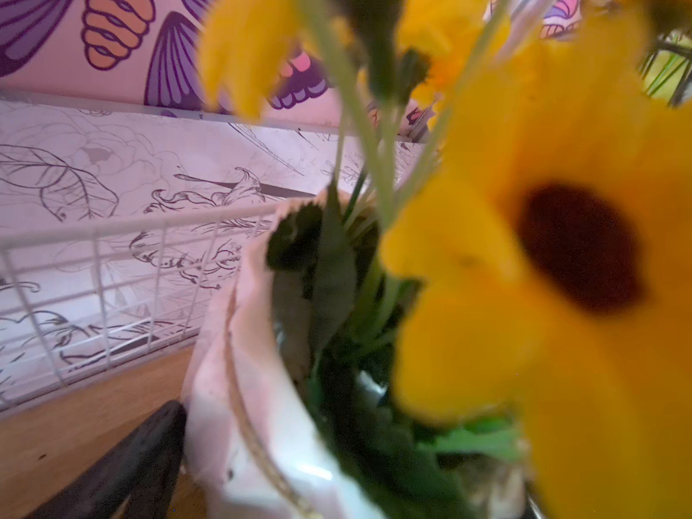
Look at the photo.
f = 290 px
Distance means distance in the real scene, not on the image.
Can you estimate how far the spot at (161, 398) is from the spot at (72, 313)? A rough figure will do.
Answer:
0.05 metres
How much larger is the depth of the spot at (101, 209) than that of the spot at (161, 398)? A rough figure will do.
Answer:
0.03 metres
Compare the depth of the spot at (90, 168) and the spot at (9, 386). Which is farther?
Answer:
the spot at (90, 168)
Give the depth of the spot at (72, 313) relative to the camera. A rough figure will do.
Answer:
0.11 metres
